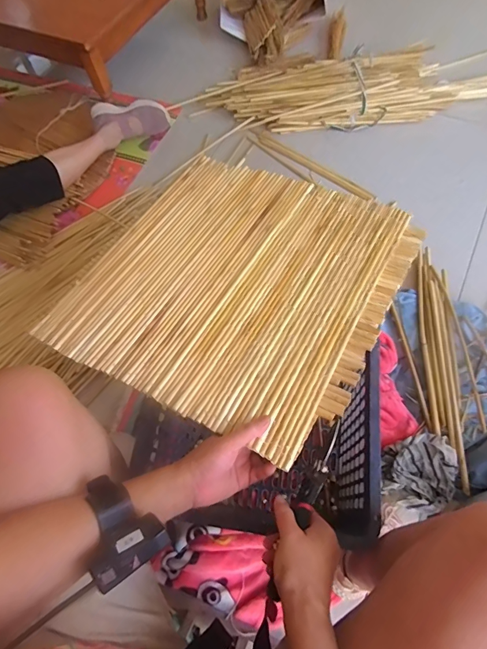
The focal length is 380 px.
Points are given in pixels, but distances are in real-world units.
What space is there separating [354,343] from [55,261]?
0.859 meters

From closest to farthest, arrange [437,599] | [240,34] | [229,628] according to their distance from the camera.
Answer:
1. [437,599]
2. [229,628]
3. [240,34]

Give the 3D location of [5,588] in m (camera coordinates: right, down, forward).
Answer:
(-0.192, 0.213, 0.299)

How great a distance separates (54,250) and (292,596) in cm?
102.2

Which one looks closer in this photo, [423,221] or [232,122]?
[423,221]

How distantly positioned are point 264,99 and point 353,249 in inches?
34.24

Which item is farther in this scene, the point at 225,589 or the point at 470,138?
the point at 470,138

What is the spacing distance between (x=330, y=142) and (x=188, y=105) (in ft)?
1.638

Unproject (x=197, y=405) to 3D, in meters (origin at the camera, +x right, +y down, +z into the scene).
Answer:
(-0.059, 0.104, 0.483)

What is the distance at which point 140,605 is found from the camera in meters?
0.406

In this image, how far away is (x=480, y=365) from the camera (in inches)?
32.37

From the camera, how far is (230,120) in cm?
126.9

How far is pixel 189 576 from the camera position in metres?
0.683

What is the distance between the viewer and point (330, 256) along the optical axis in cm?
61.9

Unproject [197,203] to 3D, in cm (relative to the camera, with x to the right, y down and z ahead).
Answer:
(-8.5, -22.3, 71.1)

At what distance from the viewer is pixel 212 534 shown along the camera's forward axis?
707 millimetres

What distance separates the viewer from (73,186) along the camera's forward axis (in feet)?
3.786

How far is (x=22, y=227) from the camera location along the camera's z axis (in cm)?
106.7

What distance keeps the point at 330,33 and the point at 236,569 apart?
1719 mm

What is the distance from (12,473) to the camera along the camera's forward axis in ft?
1.216

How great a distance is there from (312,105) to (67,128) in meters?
0.824

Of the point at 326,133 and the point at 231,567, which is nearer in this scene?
the point at 231,567

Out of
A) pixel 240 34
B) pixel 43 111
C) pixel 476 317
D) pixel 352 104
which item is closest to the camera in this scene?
pixel 476 317
